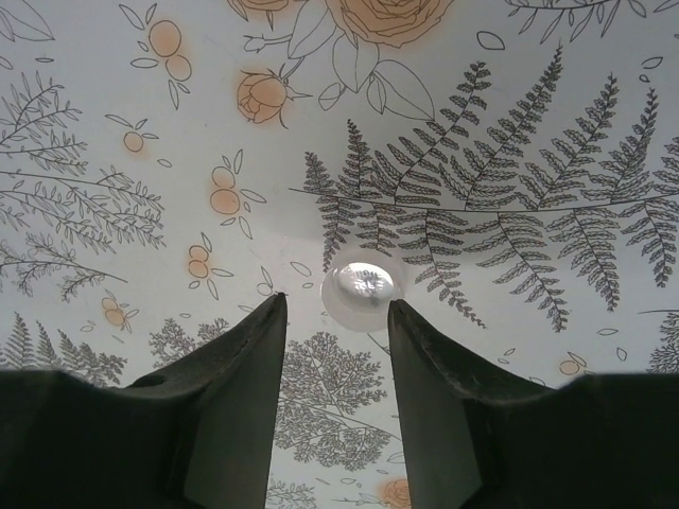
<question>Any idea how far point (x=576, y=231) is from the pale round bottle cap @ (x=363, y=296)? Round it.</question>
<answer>Around 8 centimetres.</answer>
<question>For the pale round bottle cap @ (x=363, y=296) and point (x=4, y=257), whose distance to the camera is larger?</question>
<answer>Point (x=4, y=257), it's more distant.</answer>
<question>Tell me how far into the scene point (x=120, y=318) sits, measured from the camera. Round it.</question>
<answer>21 centimetres, roughly.</answer>
